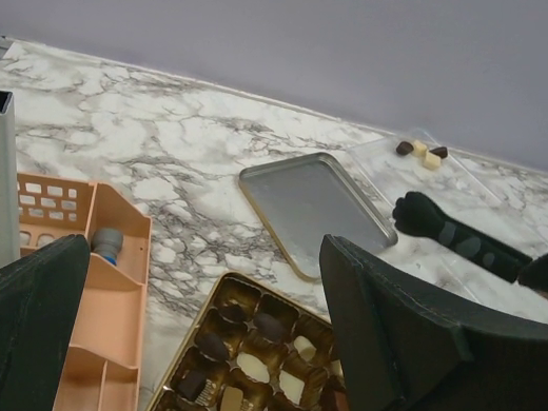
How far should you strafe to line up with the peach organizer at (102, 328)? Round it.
0.10 meters to the left
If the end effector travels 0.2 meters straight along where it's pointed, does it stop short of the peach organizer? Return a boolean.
false
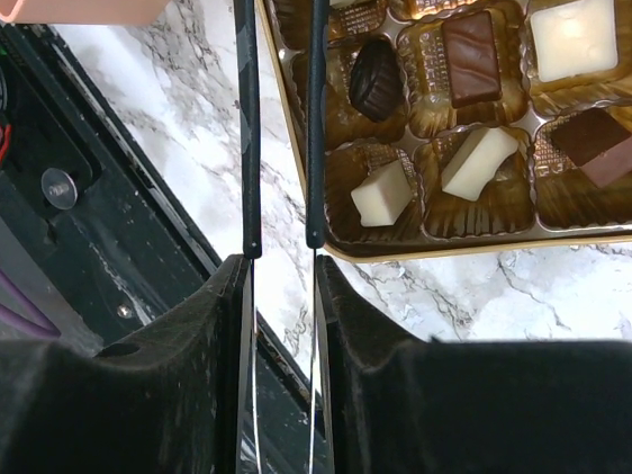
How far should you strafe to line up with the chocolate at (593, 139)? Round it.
0.12 meters to the right
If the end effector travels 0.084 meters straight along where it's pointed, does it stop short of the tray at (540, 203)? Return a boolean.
false
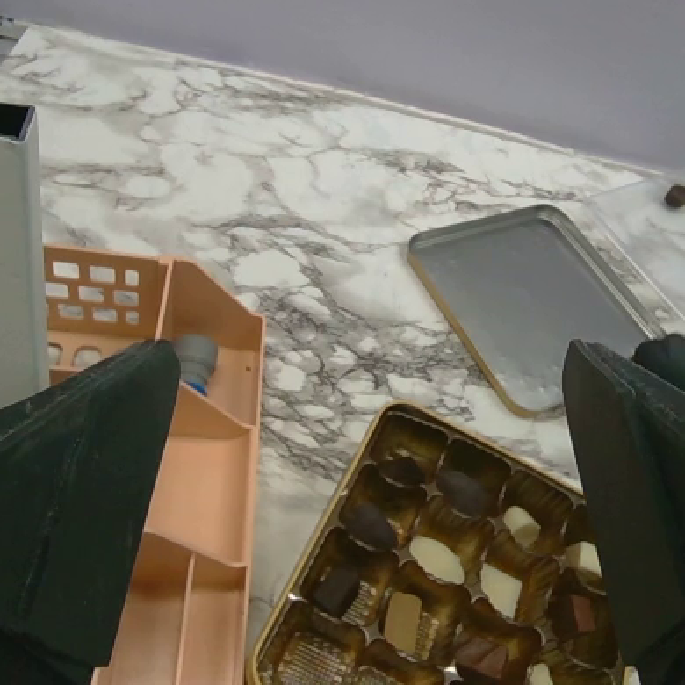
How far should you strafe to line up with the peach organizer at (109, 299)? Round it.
0.18 meters to the left
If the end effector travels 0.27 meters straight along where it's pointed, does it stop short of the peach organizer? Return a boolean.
false
